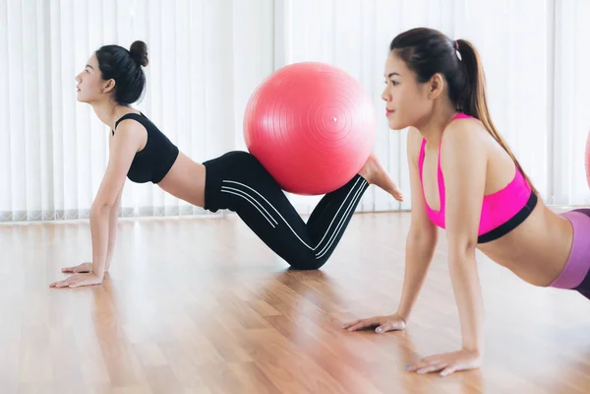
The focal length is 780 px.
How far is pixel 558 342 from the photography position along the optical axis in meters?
2.10

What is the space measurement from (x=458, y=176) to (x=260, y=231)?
139 centimetres

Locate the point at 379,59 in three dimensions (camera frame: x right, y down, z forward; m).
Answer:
(0.54, -0.88, 5.00)

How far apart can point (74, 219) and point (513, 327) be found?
3027 millimetres

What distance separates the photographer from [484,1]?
16.9 ft

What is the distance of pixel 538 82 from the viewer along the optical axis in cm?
527

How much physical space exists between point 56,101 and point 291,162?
7.06 feet

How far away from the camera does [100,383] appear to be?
5.79 ft

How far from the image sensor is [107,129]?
4.61m

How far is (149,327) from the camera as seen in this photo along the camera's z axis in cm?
227

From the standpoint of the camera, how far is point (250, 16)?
4844 mm

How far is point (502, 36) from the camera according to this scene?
5176mm

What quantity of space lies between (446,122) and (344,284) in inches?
43.2

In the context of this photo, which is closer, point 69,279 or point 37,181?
point 69,279

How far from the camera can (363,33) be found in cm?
494

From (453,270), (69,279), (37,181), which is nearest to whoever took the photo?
(453,270)

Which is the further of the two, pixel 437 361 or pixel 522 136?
pixel 522 136

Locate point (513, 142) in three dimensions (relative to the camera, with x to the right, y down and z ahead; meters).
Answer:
(1.48, -0.37, 5.26)

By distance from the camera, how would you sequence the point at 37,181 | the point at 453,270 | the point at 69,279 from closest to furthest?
the point at 453,270 < the point at 69,279 < the point at 37,181

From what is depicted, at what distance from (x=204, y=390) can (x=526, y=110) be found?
13.4 ft

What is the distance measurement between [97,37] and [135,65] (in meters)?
1.72

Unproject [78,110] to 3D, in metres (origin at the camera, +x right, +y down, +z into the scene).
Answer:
(-1.27, -0.50, 4.55)

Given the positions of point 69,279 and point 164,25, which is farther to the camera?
point 164,25
